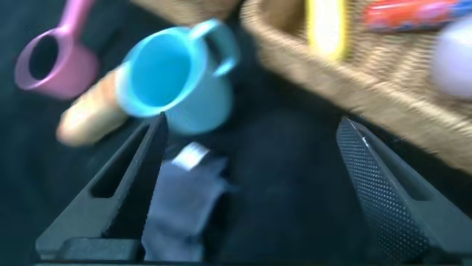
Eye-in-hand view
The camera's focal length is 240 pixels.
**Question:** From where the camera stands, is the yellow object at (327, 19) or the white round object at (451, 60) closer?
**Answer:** The white round object.

